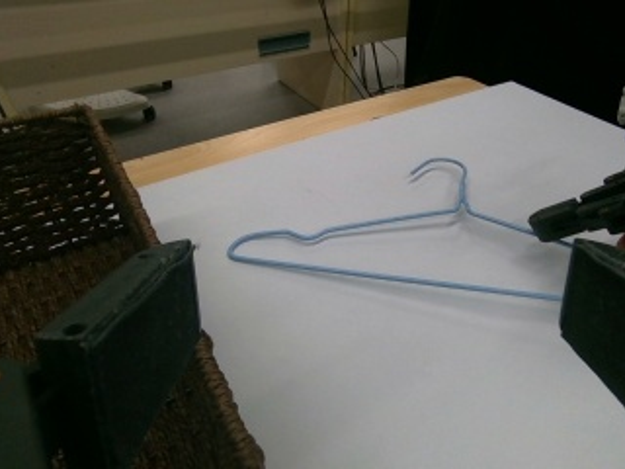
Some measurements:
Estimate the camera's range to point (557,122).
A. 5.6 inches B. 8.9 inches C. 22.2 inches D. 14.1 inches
C.
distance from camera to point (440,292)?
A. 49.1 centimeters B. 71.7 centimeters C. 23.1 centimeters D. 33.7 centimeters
D.
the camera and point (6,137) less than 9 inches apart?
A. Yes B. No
B.
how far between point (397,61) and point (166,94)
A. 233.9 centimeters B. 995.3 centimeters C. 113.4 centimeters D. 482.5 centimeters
C.
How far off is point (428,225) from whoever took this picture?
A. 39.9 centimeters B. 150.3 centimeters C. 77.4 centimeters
A.
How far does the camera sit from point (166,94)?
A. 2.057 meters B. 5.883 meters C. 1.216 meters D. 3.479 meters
A.
